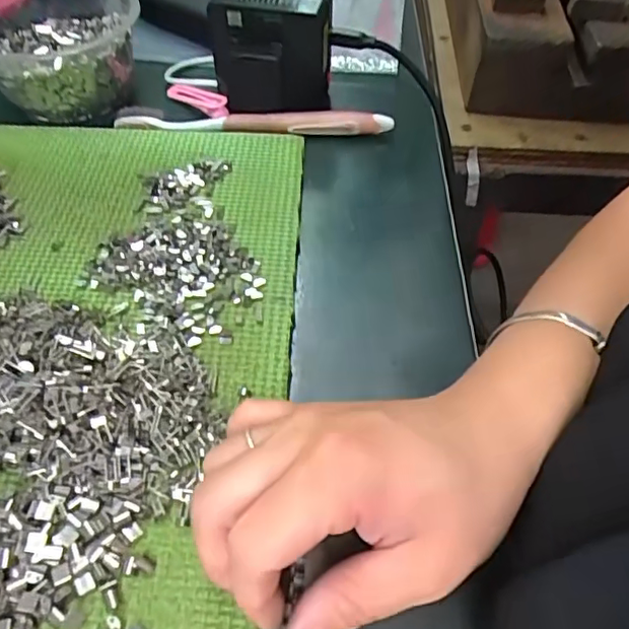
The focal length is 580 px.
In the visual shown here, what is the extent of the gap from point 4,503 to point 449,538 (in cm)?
17.1

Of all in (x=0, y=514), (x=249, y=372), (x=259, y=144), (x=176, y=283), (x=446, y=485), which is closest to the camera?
(x=446, y=485)

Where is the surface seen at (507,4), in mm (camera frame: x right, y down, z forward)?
(132, -211, 397)

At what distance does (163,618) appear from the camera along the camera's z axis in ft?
0.686

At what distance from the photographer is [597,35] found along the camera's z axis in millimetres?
399

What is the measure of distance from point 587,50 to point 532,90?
4.2 centimetres

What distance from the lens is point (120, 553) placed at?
22.1 cm

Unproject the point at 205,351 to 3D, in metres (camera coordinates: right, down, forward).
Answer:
(-0.052, 0.018, 0.279)

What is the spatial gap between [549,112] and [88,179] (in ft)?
1.091

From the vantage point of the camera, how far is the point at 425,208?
0.356 m

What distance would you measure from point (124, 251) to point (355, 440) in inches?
7.45

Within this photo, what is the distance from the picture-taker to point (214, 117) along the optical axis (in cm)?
41.3

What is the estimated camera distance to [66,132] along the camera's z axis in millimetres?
391

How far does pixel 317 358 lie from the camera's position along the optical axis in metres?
0.296

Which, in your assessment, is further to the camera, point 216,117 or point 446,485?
point 216,117

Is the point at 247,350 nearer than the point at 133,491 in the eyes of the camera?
No

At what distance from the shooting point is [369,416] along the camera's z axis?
0.618ft

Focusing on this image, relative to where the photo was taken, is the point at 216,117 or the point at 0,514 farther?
the point at 216,117

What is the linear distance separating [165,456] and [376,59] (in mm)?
342

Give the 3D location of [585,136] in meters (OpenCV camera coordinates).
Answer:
(0.199, -0.130, 0.427)

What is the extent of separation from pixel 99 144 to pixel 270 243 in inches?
5.91

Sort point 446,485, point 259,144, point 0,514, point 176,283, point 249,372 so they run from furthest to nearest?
point 259,144 > point 176,283 > point 249,372 > point 0,514 > point 446,485

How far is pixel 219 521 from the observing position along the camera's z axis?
0.614 feet
